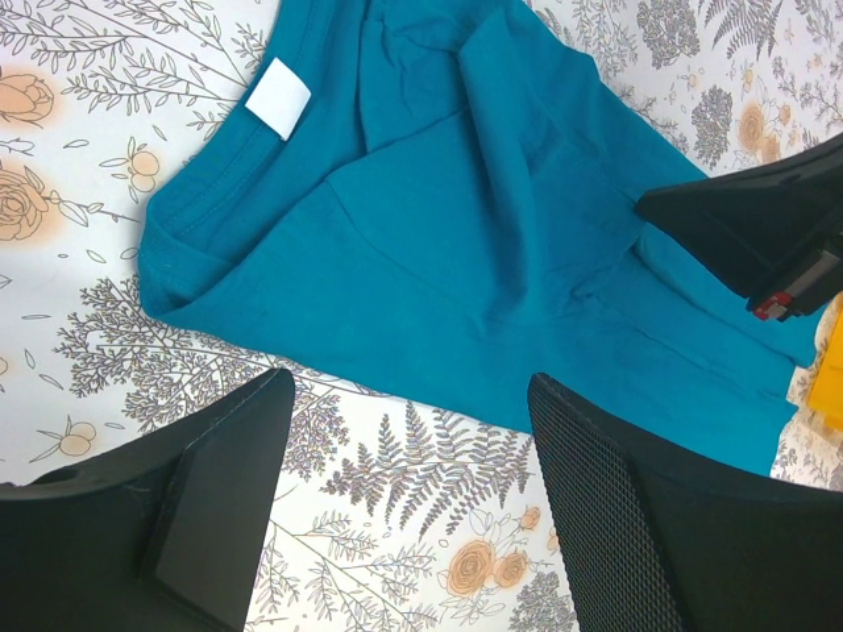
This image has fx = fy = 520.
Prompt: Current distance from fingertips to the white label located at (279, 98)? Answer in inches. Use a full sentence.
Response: The gap from the gripper tips to the white label located at (279, 98) is around 5.9 in.

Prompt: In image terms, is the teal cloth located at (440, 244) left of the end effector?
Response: No.

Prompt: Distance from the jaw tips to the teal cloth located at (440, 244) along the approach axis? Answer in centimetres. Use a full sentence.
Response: Along the tool axis, the teal cloth located at (440, 244) sits beyond the tool tip by 13.1 cm.

